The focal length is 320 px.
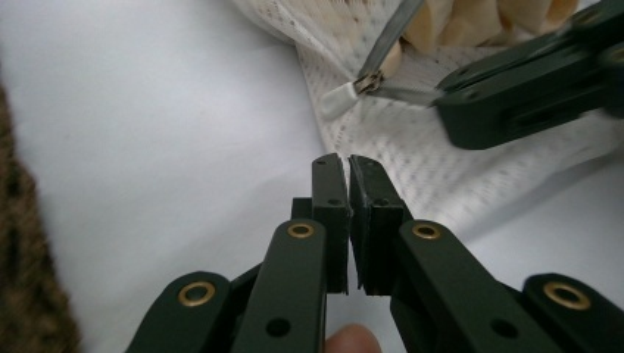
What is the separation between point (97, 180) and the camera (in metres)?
0.121

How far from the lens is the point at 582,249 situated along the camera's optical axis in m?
0.121

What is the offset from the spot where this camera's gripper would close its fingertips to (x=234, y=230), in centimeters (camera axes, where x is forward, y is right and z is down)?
(0.2, -3.7, 1.2)

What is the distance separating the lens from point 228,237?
0.372ft

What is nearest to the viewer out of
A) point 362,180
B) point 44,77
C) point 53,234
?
point 362,180

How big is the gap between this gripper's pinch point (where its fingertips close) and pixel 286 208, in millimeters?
21

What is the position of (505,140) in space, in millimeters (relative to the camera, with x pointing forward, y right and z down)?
(101, 61, -12)

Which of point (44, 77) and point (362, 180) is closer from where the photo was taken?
point (362, 180)

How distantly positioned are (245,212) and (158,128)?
56 mm

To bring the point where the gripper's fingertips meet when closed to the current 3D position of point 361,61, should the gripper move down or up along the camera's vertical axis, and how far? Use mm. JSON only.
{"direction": "up", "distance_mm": 54}

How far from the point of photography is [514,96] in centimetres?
9.0

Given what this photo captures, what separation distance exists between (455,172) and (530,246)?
0.038 metres

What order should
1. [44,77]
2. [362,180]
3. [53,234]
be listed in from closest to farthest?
1. [362,180]
2. [53,234]
3. [44,77]

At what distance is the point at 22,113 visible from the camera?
13.4cm

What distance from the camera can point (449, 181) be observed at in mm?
129

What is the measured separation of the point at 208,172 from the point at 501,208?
118 mm

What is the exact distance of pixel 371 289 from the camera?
2.86 inches

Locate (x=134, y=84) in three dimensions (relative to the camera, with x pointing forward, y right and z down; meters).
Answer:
(0.149, -0.084, -0.043)

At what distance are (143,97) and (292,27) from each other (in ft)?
0.245

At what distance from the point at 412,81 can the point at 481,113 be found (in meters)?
0.069

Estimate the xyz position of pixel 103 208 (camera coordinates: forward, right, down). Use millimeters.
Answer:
(115, -76, 11)

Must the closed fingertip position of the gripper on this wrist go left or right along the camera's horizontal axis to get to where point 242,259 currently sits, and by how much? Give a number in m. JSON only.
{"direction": "left", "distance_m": 0.034}

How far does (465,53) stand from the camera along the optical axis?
0.528ft

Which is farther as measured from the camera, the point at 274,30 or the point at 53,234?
the point at 274,30

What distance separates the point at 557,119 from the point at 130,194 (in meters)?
0.144

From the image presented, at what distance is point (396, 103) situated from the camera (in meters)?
0.129

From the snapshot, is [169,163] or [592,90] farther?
[169,163]
